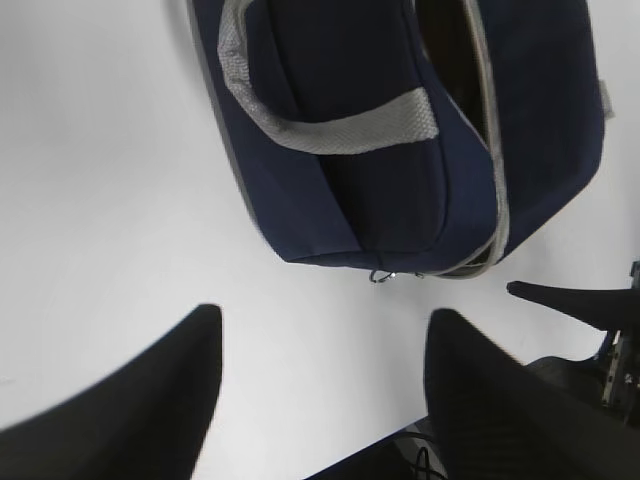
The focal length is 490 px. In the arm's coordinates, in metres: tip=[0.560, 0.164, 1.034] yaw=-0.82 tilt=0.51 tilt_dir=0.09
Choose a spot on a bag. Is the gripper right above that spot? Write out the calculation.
Bag: pixel (350, 170)
Spot straight below the gripper: (213, 277)
Gap right in the picture ≈ 0.042 m
Gap up in the picture ≈ 0.060 m
Picture right, in the arm's axes = (cos(yaw), sin(yaw)) = (cos(-0.82), sin(-0.82)) = (0.682, -0.731)
Picture up, in the arm's axes = (-sin(yaw), cos(yaw)) = (0.731, 0.682)
Move = gap right × picture right + gap up × picture up = 0.042 × (0.682, -0.731) + 0.060 × (0.731, 0.682) = (0.073, 0.010) m
Goal = tip + move = (0.560, 0.164) + (0.073, 0.010) = (0.633, 0.174) m
Distance to move = √(0.073² + 0.010²) = 0.074 m
Lined up (within 0.02 m)? 0.074 ≥ 0.02, so no
